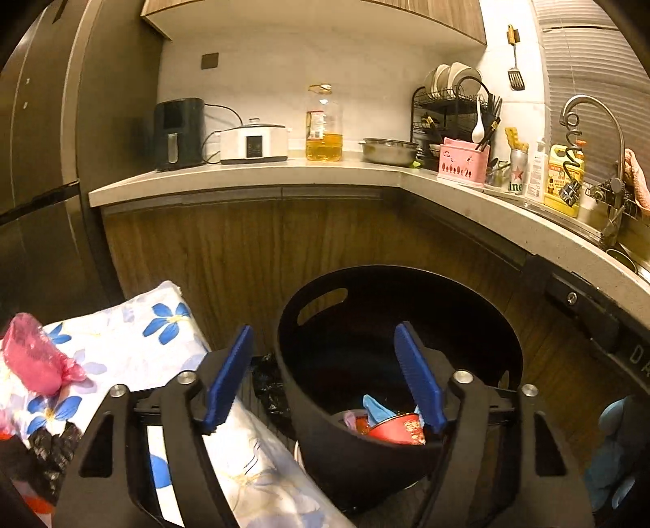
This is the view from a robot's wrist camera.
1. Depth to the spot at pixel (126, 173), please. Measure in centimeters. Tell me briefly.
The distance between the lens and the spot at pixel (126, 173) is 71.8 cm.
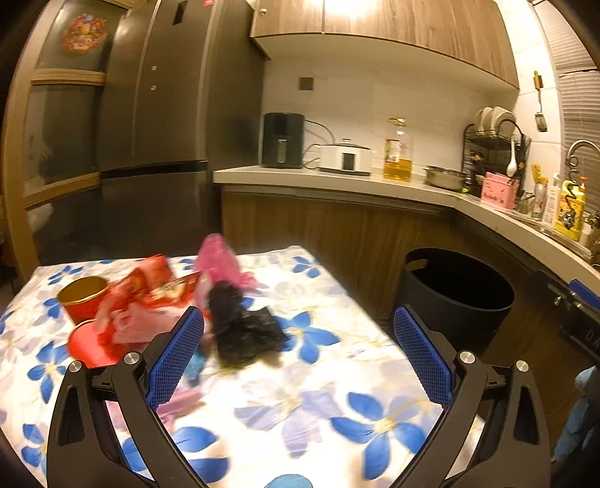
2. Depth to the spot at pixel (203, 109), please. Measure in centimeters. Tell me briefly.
The distance between the lens and the spot at pixel (203, 109) is 70.3 cm.
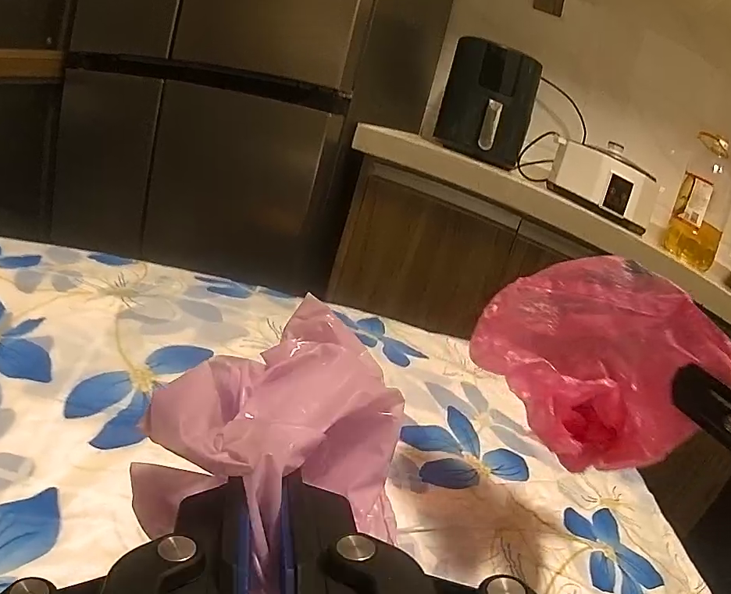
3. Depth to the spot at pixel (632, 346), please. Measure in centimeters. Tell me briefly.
The distance between the lens and the spot at pixel (632, 346) is 18.3 cm.
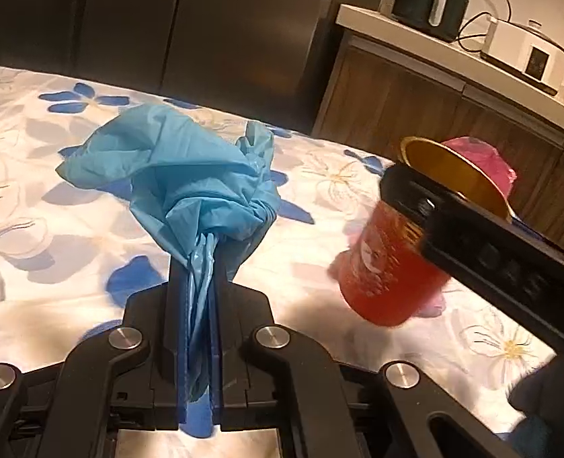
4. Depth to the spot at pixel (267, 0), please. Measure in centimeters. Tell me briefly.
The distance between the lens and the spot at pixel (267, 0) is 80.1 cm.
